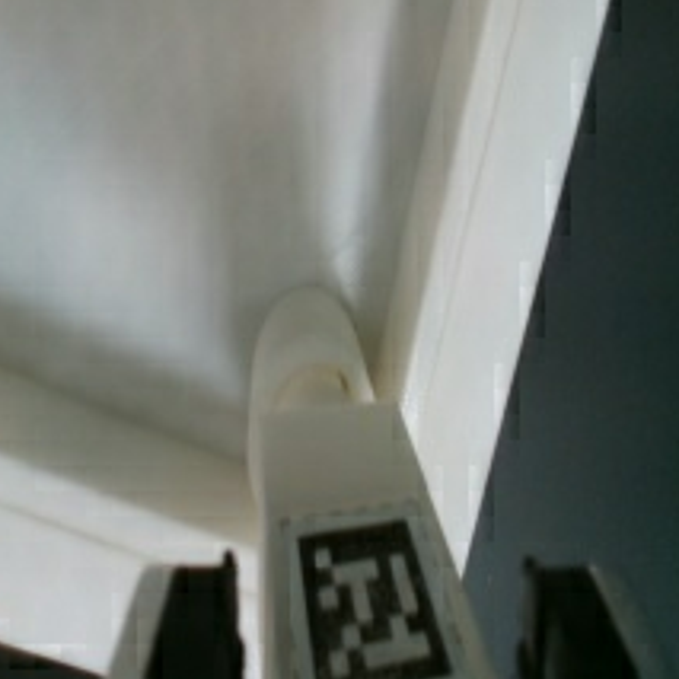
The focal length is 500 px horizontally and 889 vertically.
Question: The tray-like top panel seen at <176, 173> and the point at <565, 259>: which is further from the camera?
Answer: The point at <565, 259>

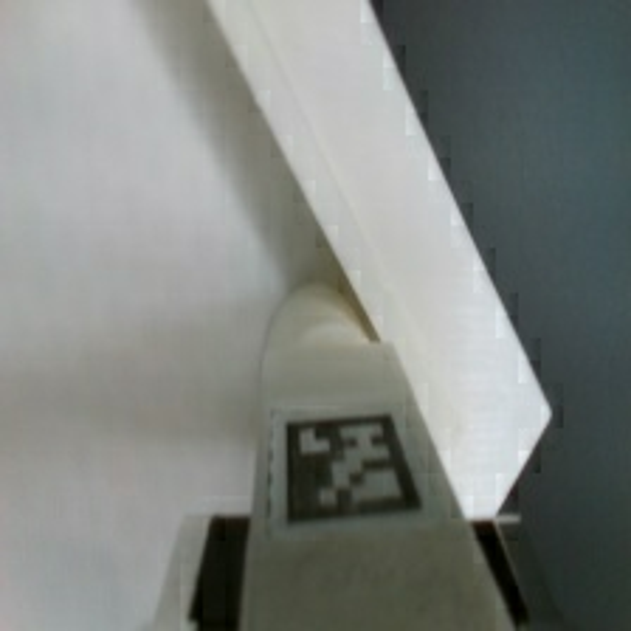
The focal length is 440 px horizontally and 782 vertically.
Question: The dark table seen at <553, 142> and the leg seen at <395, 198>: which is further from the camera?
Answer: The dark table

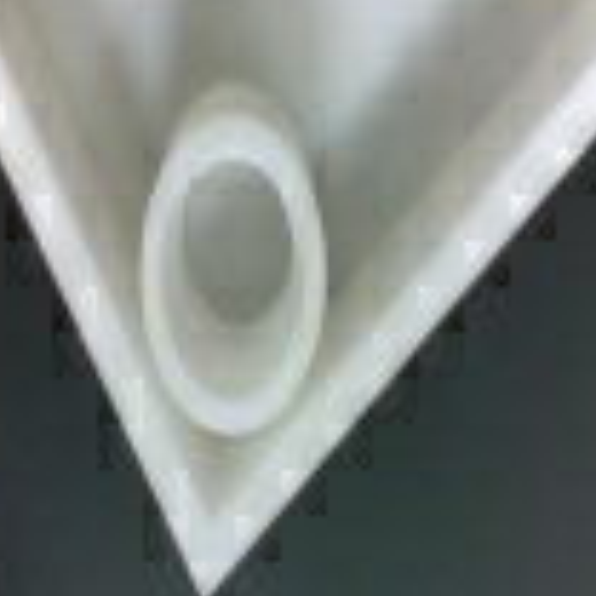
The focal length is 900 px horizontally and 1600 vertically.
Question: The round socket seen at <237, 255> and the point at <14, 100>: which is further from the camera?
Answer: The round socket seen at <237, 255>

